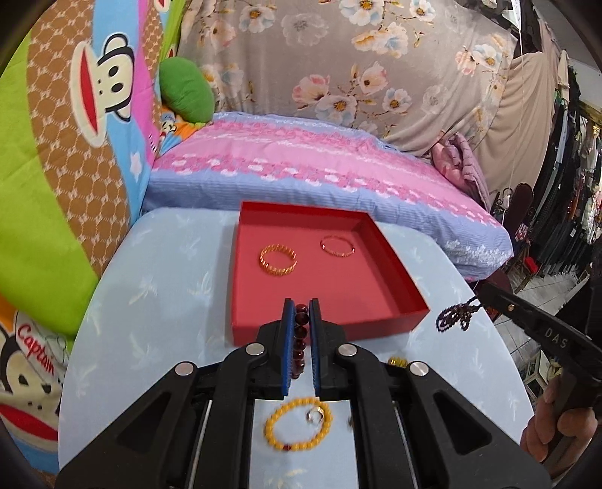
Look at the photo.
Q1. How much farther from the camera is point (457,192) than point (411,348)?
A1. 630 mm.

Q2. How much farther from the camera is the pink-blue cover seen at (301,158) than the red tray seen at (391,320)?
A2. 417 mm.

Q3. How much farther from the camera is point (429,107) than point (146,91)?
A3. 617 mm.

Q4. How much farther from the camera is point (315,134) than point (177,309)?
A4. 713 mm.

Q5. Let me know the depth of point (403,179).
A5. 748 mm.

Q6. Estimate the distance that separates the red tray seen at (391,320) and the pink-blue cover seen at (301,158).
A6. 550 mm.

